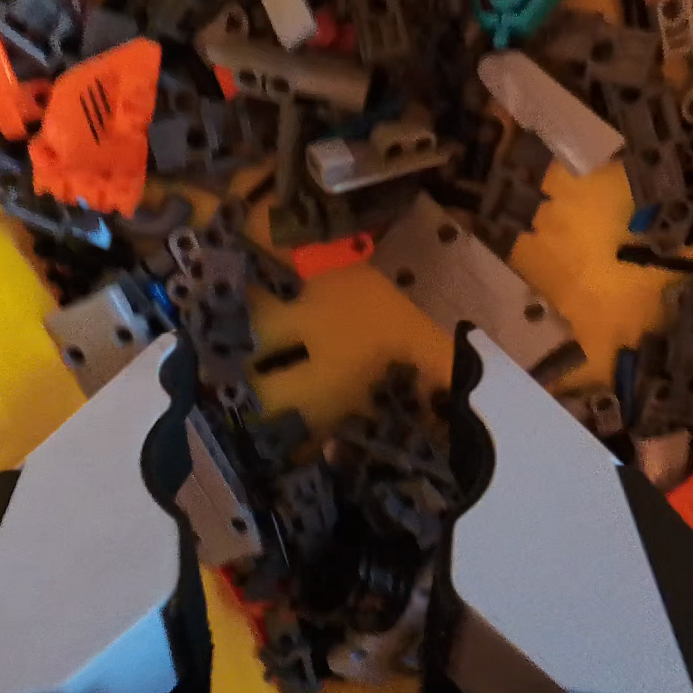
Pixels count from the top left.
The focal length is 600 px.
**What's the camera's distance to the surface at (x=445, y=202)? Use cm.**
16.5

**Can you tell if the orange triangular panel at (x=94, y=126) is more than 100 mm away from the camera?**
Yes

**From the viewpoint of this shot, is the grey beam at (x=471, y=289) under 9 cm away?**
No

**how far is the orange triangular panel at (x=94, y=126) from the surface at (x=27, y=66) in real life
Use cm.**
2.0

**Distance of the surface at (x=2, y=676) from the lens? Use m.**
0.060

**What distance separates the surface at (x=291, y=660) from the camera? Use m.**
0.188

